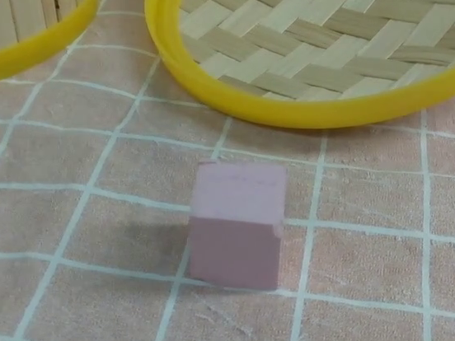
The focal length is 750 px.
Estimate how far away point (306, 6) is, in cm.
42.1
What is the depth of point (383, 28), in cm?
39.5
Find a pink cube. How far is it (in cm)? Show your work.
Pixel: (241, 188)
Edges: (231, 286), (241, 163)
Size in pixels = √((241 - 231)² + (286 - 163)²) = 123 px
Real size ≈ 4.7 cm
Distance = focal length × real size / size in pixels = 750 × 4.7 / 123 = 28.7 cm
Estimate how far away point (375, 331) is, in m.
0.272
